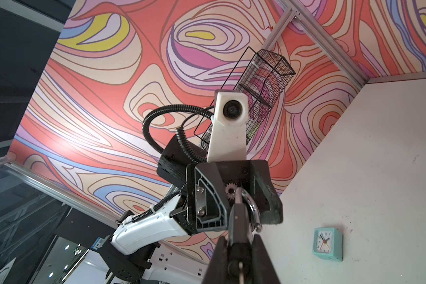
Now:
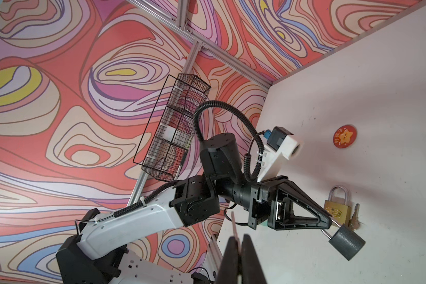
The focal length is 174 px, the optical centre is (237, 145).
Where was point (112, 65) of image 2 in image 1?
[193, 25]
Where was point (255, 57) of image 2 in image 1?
[361, 42]
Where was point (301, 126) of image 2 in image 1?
[412, 161]
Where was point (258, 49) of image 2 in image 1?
[372, 32]
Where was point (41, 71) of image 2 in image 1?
[129, 22]
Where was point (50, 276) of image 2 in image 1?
[114, 207]
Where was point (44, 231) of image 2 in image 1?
[114, 171]
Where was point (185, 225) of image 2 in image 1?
moved
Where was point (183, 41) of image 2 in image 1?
[273, 6]
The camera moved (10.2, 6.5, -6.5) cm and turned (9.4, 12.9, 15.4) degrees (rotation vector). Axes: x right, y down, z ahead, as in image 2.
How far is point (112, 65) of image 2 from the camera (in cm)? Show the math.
Match in image 1: (193, 25)
Lens distortion: small, but non-square pixels can throw off triangulation
Depth ≈ 66.0 cm
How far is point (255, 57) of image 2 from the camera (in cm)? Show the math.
Match in image 1: (361, 42)
Lens distortion: small, but non-square pixels can throw off triangulation
Depth ≈ 74.9 cm
